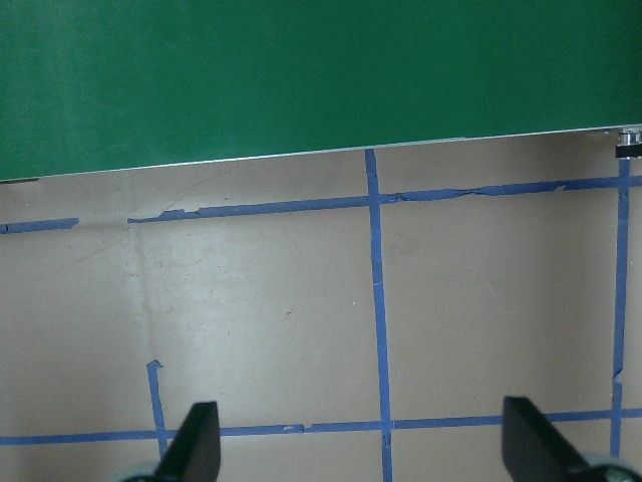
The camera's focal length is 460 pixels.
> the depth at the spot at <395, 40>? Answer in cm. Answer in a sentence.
The distance between the lens and the spot at <395, 40> is 36.8cm.
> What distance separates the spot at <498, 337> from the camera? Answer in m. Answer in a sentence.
In this image, the depth of the spot at <498, 337> is roughly 0.474m.
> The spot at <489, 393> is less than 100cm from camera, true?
yes
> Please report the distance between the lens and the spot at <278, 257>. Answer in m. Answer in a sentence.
The spot at <278, 257> has a depth from the camera of 0.471m.
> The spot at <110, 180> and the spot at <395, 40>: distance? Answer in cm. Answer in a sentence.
The straight-line distance between the spot at <110, 180> and the spot at <395, 40> is 30.5cm.
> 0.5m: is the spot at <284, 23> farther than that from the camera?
no
